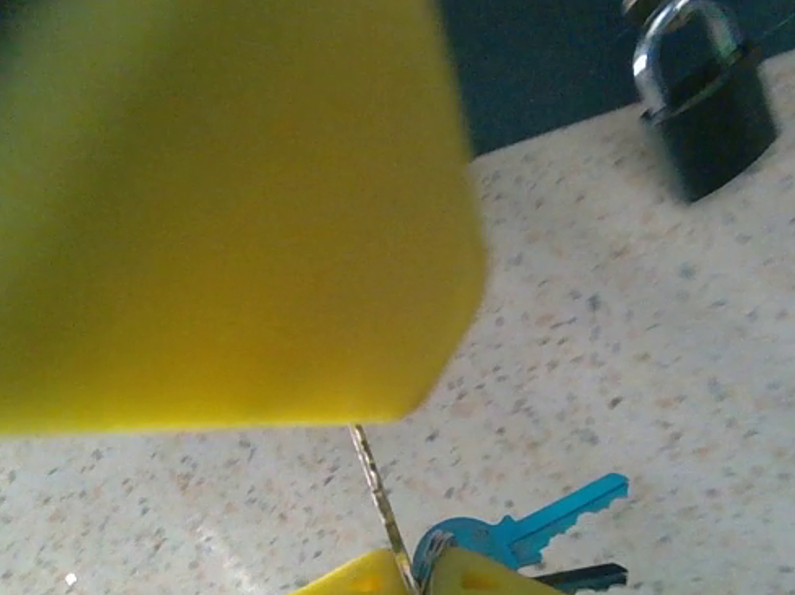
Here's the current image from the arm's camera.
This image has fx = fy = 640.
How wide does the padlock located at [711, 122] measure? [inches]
Around 1.2 in, I'd say.

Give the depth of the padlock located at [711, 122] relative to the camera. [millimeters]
164 mm from the camera.

